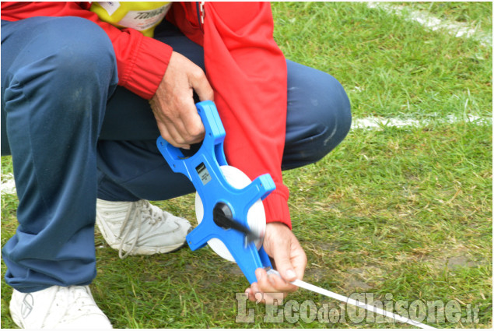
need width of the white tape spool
about 14 cm
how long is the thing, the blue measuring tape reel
about 29 cm
